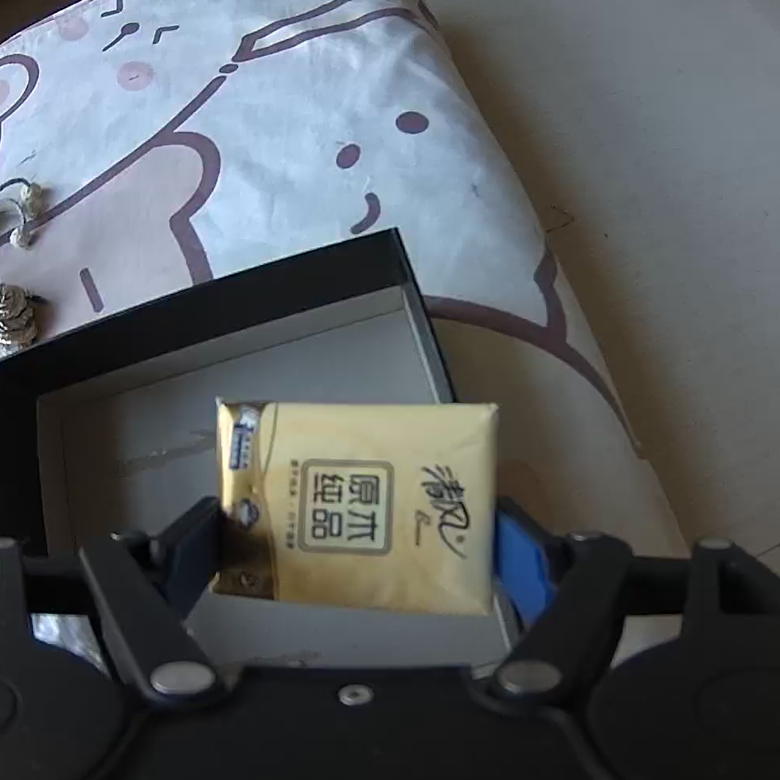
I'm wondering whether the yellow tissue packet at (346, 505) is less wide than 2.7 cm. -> no
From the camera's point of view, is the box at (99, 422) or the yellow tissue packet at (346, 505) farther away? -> The box, I'd say.
